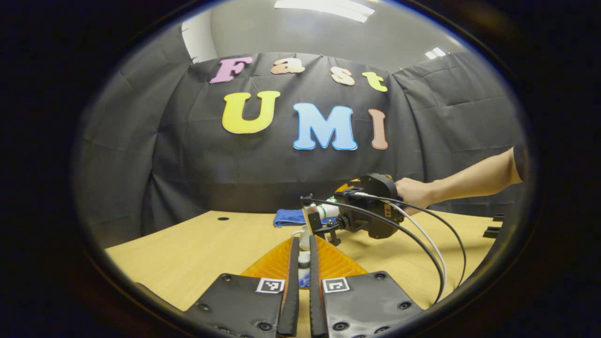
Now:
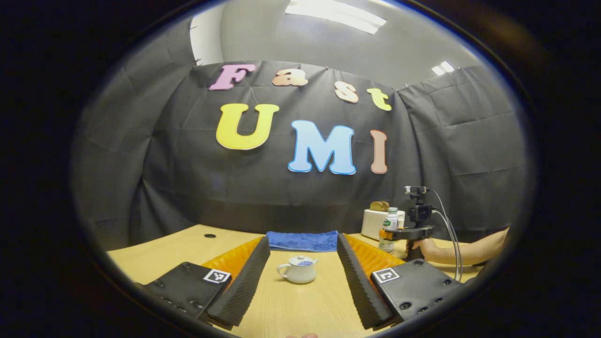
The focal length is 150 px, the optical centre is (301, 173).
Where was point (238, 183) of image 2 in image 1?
[247, 165]
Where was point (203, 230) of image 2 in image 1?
[215, 214]
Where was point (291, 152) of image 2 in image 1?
[295, 132]
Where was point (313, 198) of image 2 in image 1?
[320, 174]
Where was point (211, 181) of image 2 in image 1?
[220, 165]
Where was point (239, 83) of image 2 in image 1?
[238, 75]
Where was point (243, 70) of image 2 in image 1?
[241, 63]
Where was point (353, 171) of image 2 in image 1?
[355, 146]
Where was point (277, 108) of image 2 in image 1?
[278, 93]
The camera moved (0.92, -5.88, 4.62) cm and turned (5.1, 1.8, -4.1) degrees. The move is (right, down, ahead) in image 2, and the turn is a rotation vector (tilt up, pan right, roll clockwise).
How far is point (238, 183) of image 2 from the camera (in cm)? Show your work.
In image 1: (247, 165)
Lens distortion: small
With the camera's turn undone = (247, 165) rotated by (-5.1, -1.8, 4.1) degrees = (242, 174)
Disparity in y = 174 - 183 = -9 px, too small to triangulate
Depth ≈ 68.8 cm
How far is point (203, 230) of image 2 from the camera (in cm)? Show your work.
In image 1: (215, 214)
Lens distortion: too large to triangulate
Depth ≈ 59.4 cm
